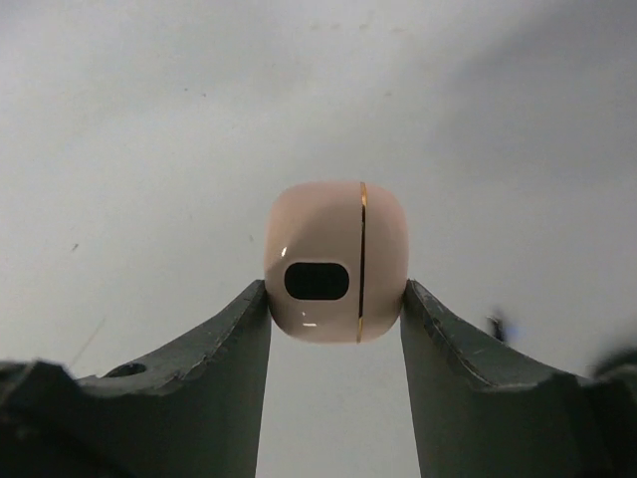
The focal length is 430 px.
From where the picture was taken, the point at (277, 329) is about 26.2 cm away.
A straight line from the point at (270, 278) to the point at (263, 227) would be 12.7 cm long.
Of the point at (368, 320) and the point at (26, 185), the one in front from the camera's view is the point at (368, 320).
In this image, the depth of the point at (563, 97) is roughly 24.9 cm.
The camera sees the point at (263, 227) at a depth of 25.1 cm.
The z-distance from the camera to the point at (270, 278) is 12.6 cm.
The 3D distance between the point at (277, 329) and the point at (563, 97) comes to 22.2 cm.
